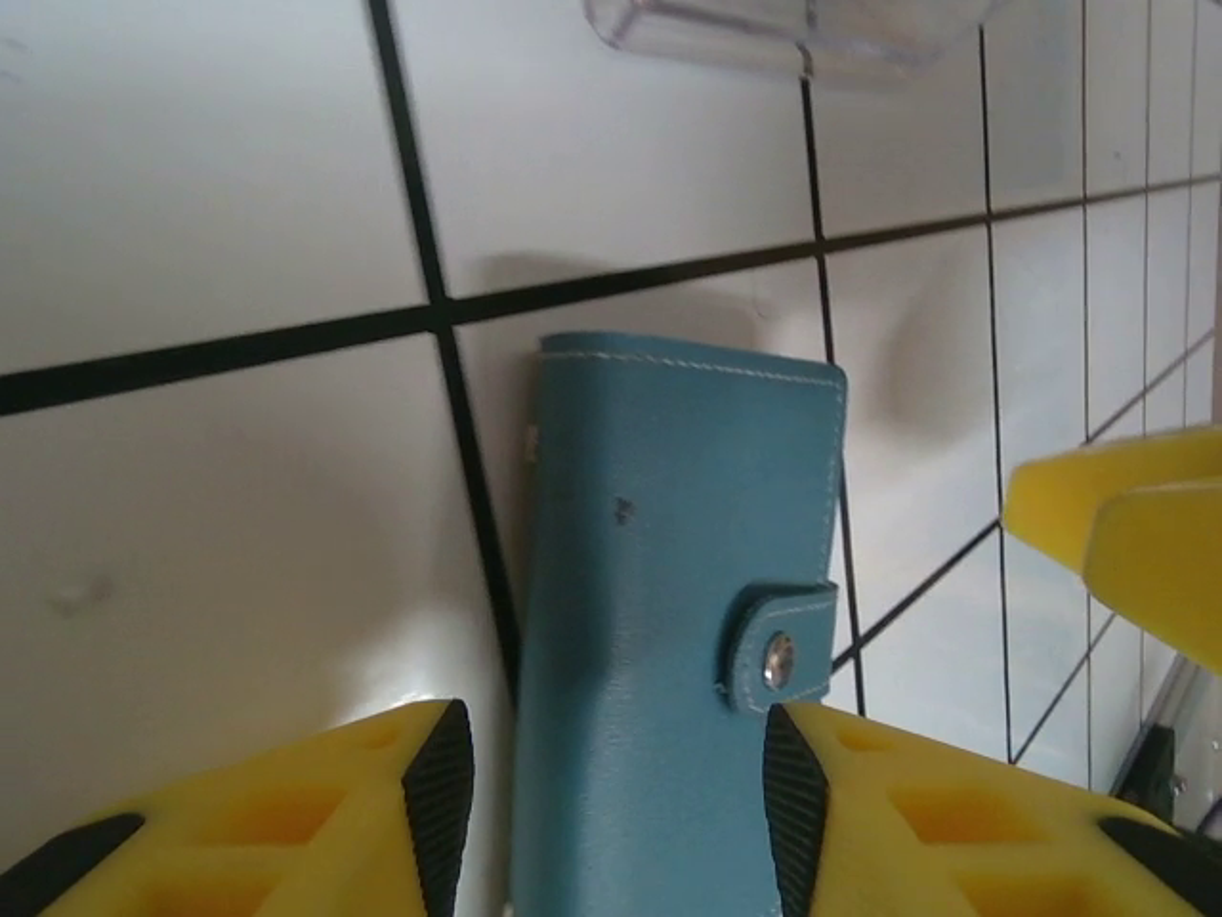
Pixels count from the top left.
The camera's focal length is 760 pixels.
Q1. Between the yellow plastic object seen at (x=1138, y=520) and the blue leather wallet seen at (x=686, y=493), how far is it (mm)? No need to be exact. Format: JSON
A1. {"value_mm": 61}

